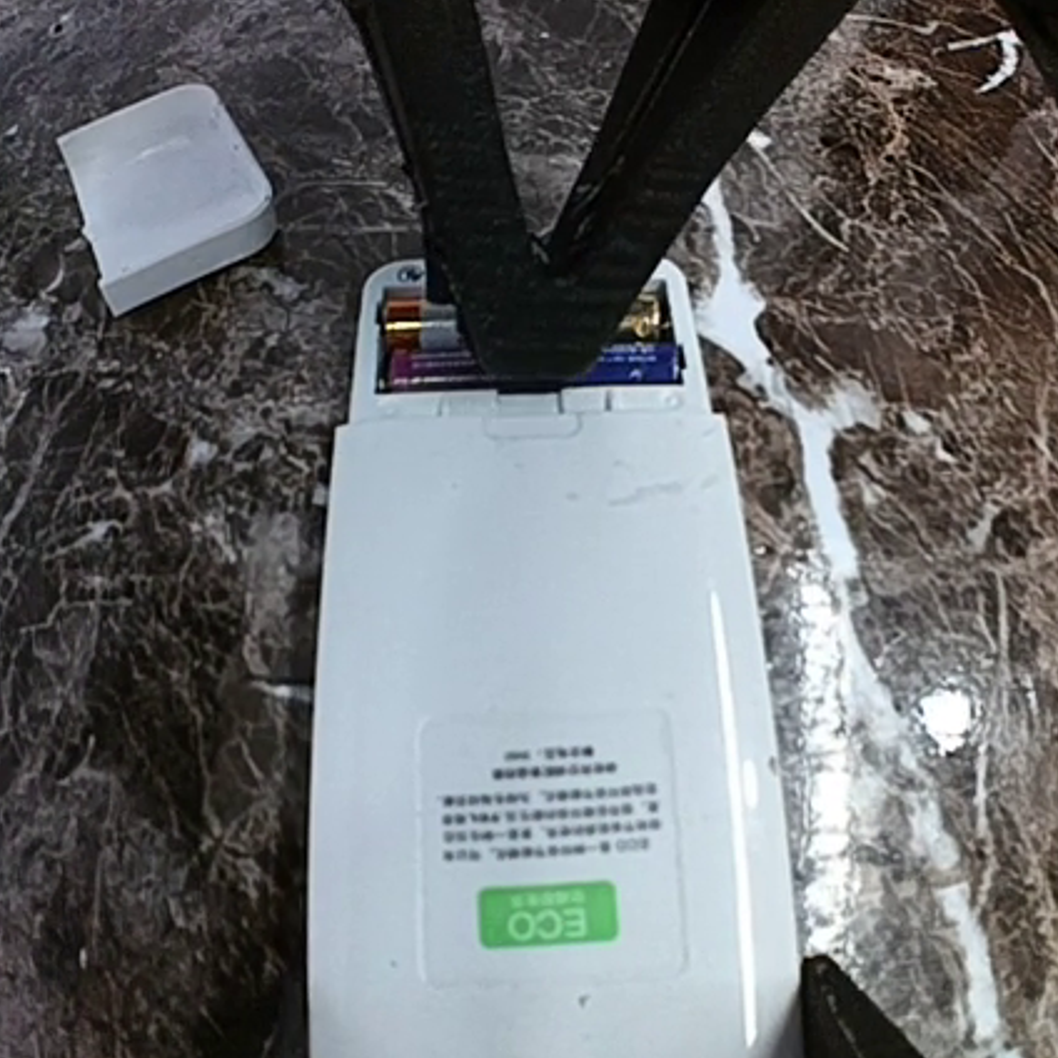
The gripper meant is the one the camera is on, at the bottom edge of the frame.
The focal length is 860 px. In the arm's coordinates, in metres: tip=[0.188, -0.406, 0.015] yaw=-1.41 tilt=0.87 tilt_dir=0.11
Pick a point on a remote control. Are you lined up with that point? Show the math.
Remote control: pixel (537, 777)
Going straight down, the gripper lands at: (561, 1008)
Gap right in the image ≈ -0.003 m
Gap up in the image ≈ 0.027 m
Image right, in the arm's axes = (cos(yaw), sin(yaw)) = (cos(-1.41), sin(-1.41)) = (0.160, -0.987)
Image up, in the arm's axes = (-sin(yaw), cos(yaw)) = (0.987, 0.160)
Move = gap right × image right + gap up × image up = -0.003 × (0.160, -0.987) + 0.027 × (0.987, 0.160) = (0.026, 0.007) m
Goal = tip + move = (0.188, -0.406) + (0.026, 0.007) = (0.214, -0.399) m
Length of the move = √(0.026² + 0.007²) = 0.027 m
Lined up (within 0.02 m)? 0.027 ≥ 0.02, so no
